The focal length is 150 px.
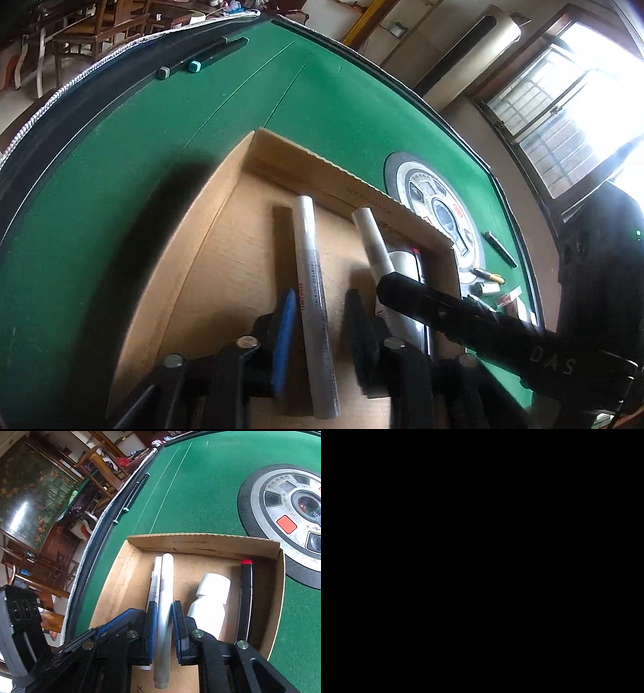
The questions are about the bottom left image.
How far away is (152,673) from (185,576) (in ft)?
0.417

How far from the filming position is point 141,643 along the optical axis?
0.071m

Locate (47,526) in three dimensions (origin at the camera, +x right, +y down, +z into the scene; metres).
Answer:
(-2.194, -0.710, 2.109)

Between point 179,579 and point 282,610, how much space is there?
12.5 cm

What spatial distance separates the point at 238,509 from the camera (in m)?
0.174

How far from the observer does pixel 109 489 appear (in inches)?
48.20

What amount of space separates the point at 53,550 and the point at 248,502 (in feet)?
9.507

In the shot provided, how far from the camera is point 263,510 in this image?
0.150 meters

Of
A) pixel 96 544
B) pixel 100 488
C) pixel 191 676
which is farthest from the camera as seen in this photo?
pixel 100 488

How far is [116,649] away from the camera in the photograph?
6.2 cm

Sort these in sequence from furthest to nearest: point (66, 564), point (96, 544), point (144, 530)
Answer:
1. point (66, 564)
2. point (96, 544)
3. point (144, 530)

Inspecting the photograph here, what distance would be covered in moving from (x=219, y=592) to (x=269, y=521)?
0.117 m

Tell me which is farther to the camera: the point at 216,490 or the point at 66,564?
the point at 66,564

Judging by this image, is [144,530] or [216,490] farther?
[144,530]

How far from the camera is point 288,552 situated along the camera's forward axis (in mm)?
115

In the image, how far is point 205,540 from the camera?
14.8 cm

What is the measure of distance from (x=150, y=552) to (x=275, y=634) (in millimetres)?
190

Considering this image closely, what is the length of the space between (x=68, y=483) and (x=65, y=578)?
2003 mm

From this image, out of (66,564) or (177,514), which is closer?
(177,514)

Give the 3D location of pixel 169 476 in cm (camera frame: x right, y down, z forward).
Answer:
(2.0, -21.1, 31.4)

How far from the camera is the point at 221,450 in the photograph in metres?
0.257

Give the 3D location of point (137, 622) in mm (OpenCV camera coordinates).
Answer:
(-15, 39, 89)

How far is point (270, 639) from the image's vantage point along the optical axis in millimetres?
82
